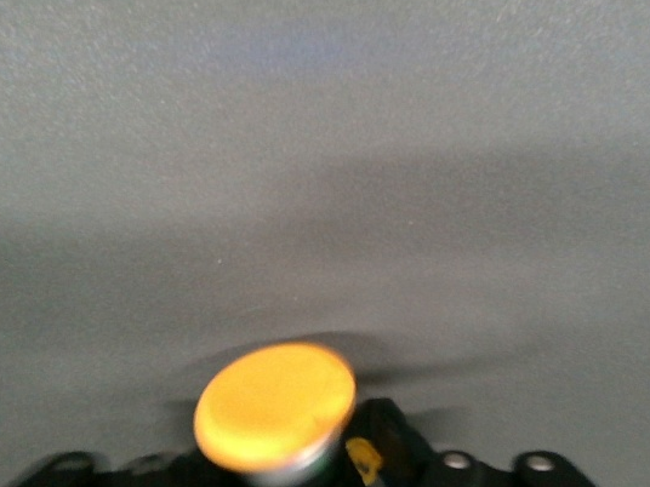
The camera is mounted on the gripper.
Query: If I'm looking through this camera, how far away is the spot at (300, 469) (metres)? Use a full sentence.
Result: Measured from the camera, the spot at (300, 469) is 0.110 meters away.
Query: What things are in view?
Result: A yellow-orange round-topped object, black gripper parts, a grey surface
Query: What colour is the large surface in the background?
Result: Grey
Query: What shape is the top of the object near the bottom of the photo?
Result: Round
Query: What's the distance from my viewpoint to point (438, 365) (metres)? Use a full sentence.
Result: The z-distance from the camera to point (438, 365) is 0.148 meters.
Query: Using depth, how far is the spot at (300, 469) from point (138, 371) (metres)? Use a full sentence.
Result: From the spot at (300, 469) to point (138, 371) it is 0.066 meters.
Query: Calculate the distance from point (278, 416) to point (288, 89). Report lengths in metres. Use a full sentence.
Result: The direct distance between point (278, 416) and point (288, 89) works out to 0.085 meters.
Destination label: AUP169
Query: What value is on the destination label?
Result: The destination label says AUP169.
